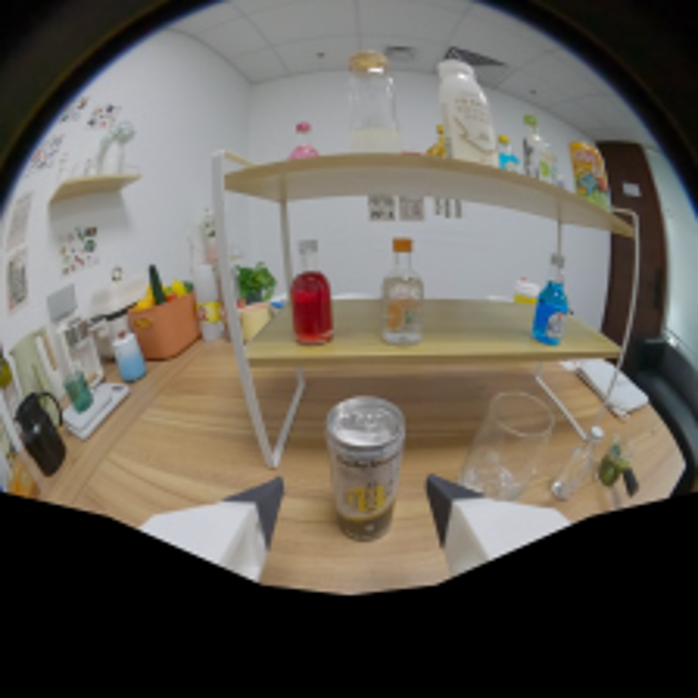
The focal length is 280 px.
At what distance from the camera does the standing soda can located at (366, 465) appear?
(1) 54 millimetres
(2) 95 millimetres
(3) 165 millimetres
(3)
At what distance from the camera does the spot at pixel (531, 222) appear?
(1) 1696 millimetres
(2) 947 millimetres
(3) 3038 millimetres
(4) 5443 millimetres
(1)
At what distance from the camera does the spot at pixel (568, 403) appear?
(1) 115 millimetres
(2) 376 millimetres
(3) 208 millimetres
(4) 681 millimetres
(2)
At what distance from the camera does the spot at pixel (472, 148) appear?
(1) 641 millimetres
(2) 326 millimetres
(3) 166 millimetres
(3)
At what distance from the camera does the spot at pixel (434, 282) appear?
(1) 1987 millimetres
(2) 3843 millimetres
(1)
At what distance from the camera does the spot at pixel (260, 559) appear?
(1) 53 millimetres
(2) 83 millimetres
(2)
